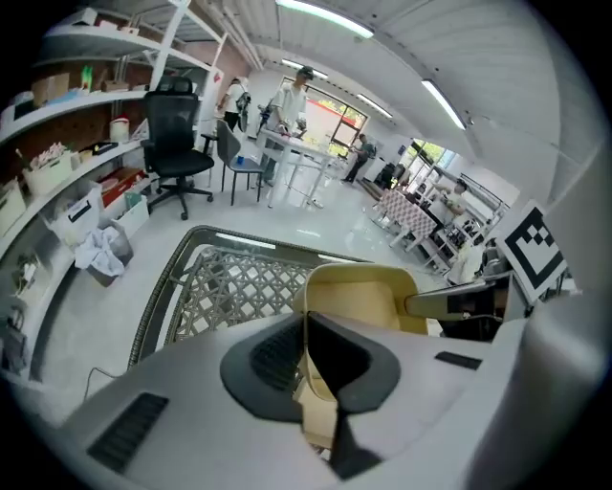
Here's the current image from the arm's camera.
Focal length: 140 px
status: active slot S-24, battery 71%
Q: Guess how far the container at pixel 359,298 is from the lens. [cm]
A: 15.2 cm
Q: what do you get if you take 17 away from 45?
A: 45 minus 17 is 28.
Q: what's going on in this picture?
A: a gripper is holding a yellowish scoop-like container near a grey plastic basket, in a bright workshop with shelves, chairs and a few people in the background.
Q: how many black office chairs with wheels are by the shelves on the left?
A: just one
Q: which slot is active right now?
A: the active slot is S-24.
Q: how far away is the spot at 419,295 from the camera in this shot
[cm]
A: 14.1 cm
